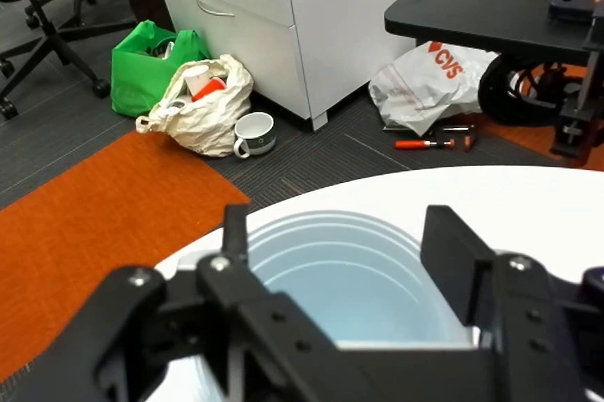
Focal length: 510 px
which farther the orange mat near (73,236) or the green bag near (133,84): the green bag
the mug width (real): 0.11 m
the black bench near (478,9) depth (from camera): 0.47 m
